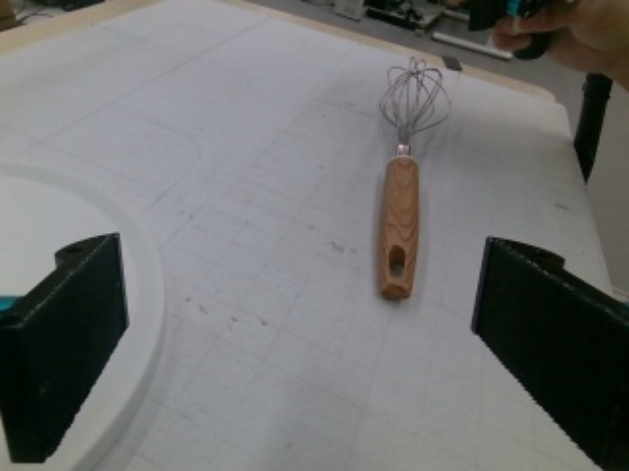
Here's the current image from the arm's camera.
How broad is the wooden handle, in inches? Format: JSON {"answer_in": 0.8}
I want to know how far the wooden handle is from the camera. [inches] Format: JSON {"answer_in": 10.7}
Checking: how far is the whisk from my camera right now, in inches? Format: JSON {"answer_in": 16.4}
